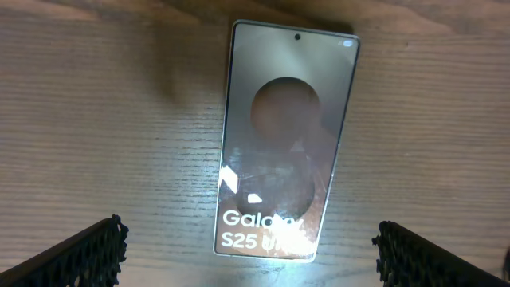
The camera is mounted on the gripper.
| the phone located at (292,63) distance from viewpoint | 0.16 metres |
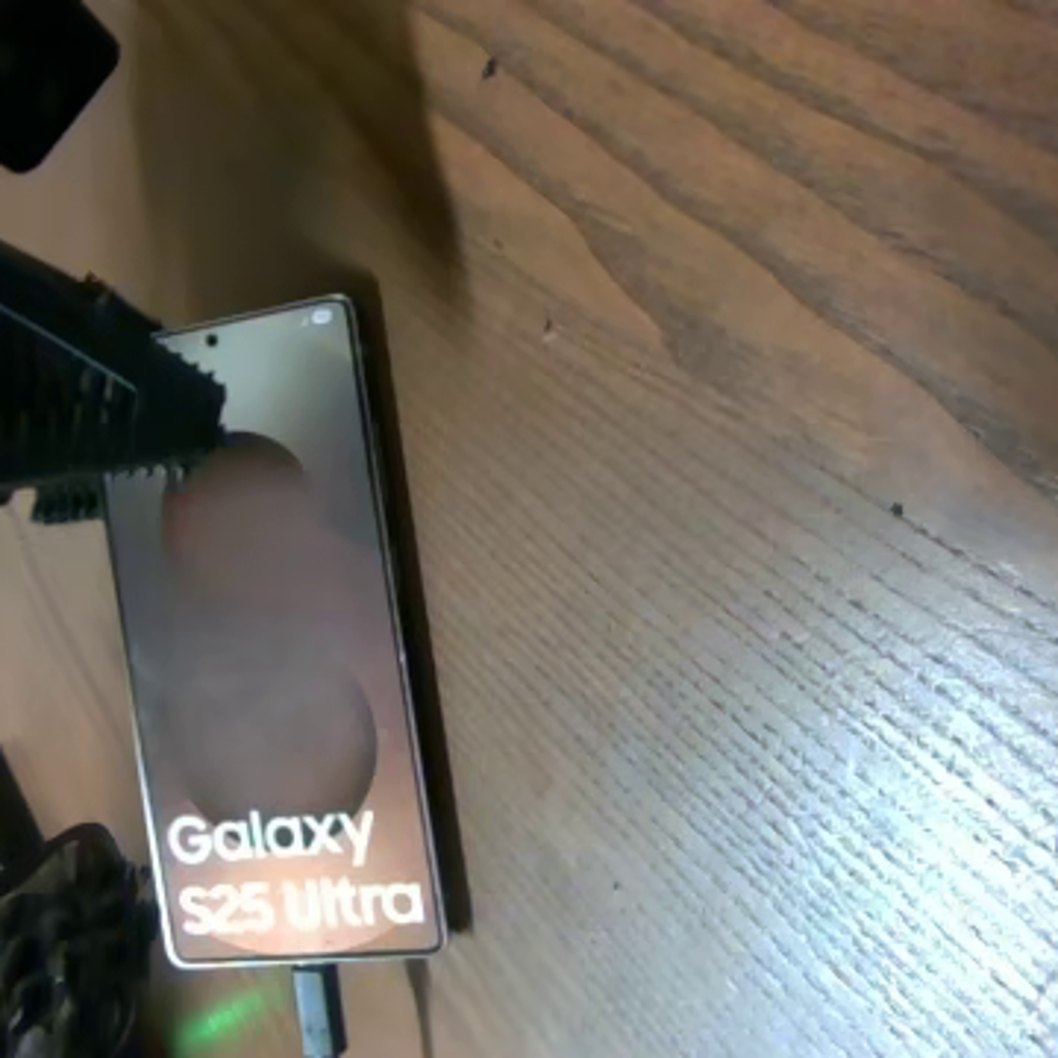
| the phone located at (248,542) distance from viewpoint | 0.24 metres |
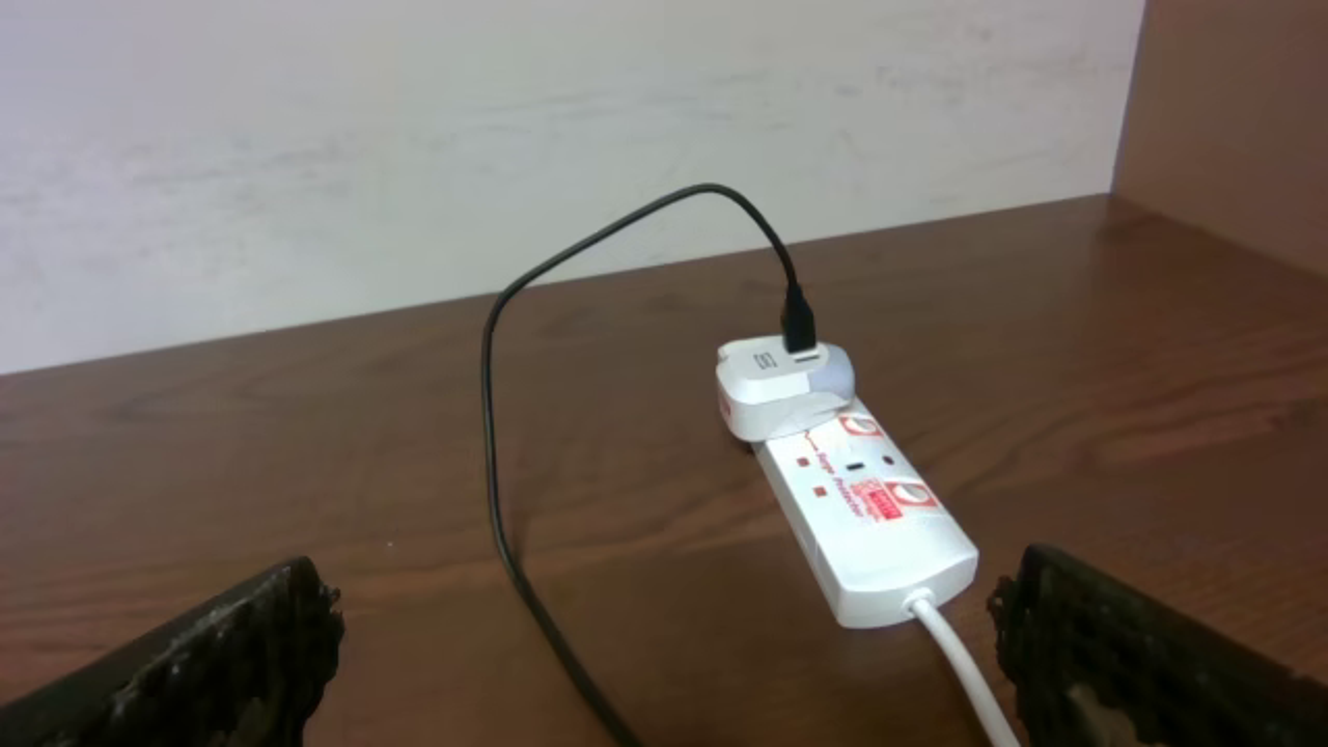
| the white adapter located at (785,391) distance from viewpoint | 0.34 metres |
